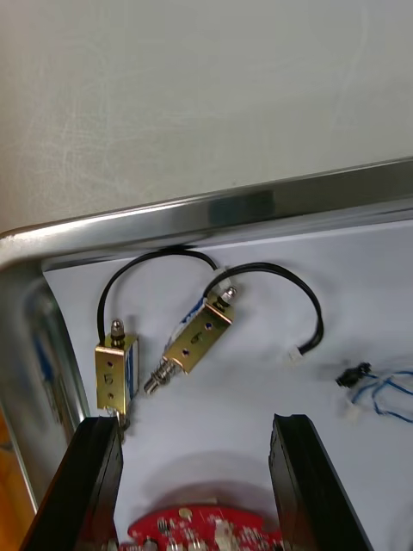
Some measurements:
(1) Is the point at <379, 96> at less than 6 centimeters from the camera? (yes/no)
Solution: No
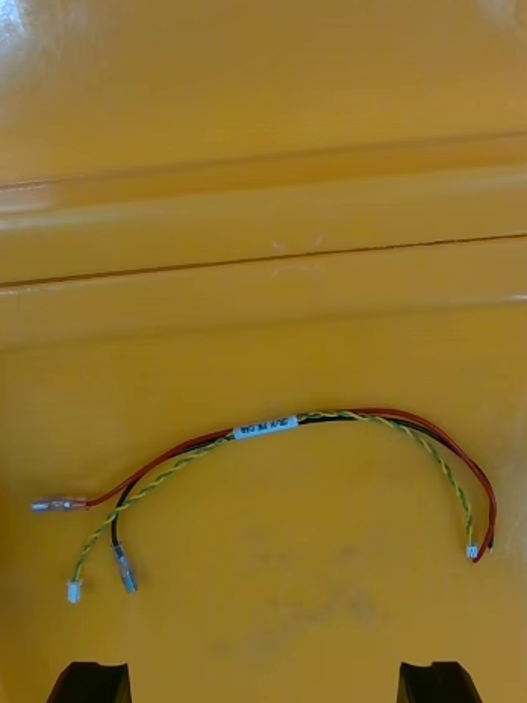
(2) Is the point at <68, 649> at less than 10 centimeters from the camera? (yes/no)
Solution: No
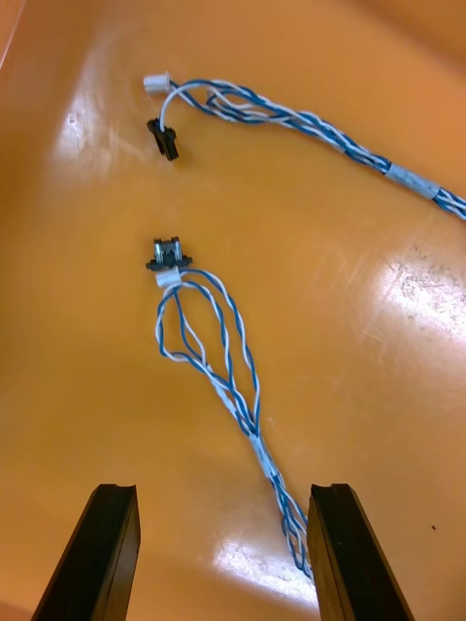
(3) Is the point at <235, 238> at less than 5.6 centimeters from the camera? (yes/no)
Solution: No
